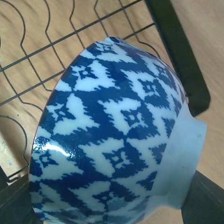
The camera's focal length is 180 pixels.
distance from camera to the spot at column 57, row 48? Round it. approx. 10 inches
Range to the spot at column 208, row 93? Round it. approx. 9 inches
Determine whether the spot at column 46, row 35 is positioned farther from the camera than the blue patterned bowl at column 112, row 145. yes
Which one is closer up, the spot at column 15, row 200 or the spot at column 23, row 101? the spot at column 15, row 200
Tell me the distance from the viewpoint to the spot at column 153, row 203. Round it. approx. 3 inches
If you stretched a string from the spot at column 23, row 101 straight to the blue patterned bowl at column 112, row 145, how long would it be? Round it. approx. 9 inches
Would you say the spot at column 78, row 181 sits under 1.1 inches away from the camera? no
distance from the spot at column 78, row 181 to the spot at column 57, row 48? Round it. approx. 9 inches
